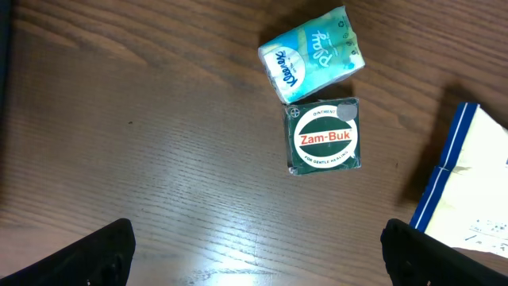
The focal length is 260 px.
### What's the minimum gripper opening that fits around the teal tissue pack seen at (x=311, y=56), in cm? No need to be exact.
About 5 cm.

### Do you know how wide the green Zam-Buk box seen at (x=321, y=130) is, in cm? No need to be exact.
About 6 cm.

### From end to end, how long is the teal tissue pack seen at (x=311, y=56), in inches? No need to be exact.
About 3 in.

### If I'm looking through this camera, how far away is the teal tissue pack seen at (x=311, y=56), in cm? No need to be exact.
About 20 cm.

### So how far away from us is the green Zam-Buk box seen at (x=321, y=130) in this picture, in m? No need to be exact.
About 0.22 m.

